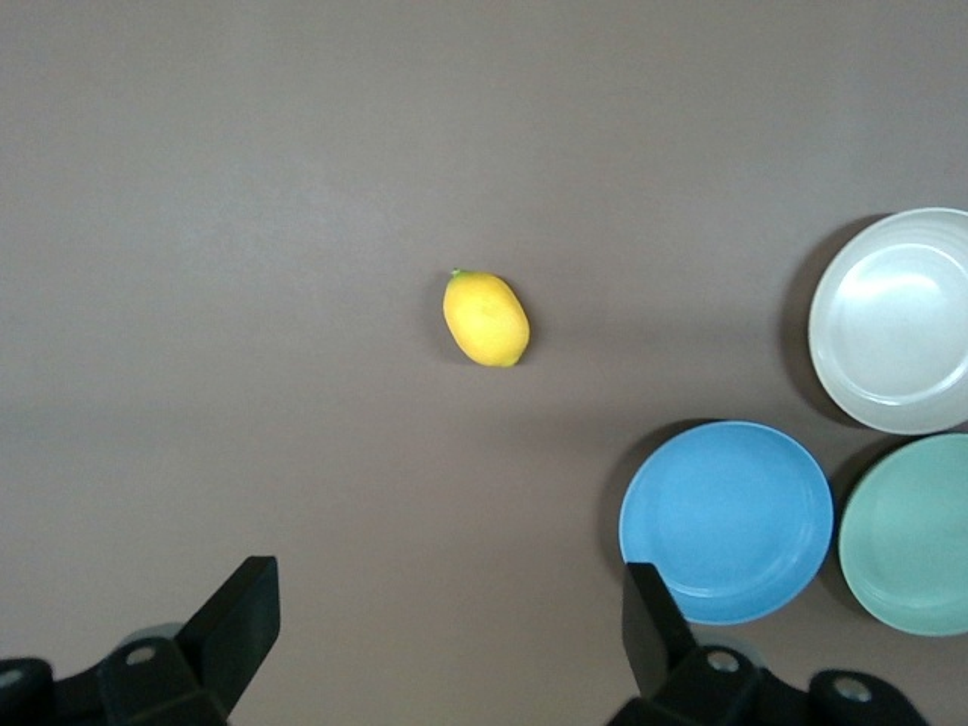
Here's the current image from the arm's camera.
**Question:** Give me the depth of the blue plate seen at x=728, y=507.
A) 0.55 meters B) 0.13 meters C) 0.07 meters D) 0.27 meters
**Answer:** A)

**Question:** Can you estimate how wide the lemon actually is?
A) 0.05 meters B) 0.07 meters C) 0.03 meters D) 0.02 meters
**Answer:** B)

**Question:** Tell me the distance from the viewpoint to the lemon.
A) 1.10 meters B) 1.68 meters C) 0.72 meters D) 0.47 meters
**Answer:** D)

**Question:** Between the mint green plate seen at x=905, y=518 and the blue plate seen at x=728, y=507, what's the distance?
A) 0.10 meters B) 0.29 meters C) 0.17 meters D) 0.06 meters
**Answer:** C)

